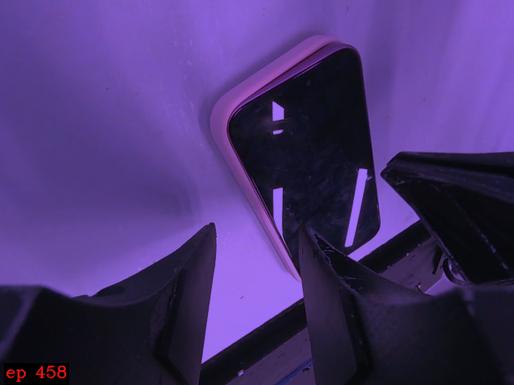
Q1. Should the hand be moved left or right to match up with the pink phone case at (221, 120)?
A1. Left

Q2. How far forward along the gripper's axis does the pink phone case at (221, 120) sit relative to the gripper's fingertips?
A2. 2.5 centimeters

